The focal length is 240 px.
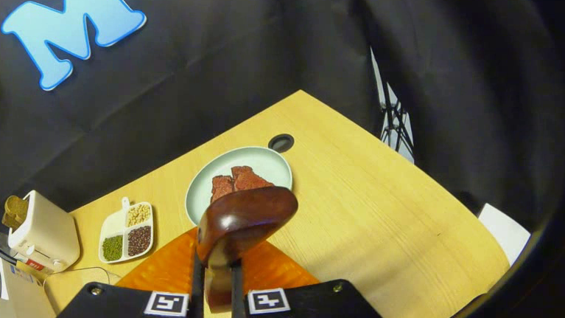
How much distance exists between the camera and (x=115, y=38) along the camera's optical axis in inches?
15.27

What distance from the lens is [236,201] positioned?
80mm

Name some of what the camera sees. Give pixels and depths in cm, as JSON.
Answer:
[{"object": "pale wooden table", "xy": [367, 228], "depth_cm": 31.3}]

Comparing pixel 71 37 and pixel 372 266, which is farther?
pixel 71 37

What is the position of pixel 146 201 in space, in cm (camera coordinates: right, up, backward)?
(-29.0, -11.5, -45.3)

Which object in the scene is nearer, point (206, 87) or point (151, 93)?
point (151, 93)

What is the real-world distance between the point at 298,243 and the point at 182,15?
1.968ft

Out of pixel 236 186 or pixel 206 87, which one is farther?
pixel 206 87

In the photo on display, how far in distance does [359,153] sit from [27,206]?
73.2 centimetres

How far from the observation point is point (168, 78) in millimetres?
508

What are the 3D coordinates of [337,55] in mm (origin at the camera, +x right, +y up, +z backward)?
(175, 321, -610)

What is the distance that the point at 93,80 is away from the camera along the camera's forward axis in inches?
16.16

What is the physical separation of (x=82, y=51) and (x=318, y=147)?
1.991 ft

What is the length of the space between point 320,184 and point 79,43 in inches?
25.42

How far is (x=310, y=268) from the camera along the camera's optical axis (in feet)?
0.963

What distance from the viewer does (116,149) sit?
536 mm

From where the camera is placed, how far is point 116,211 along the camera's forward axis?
445mm

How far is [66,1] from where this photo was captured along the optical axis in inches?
10.01
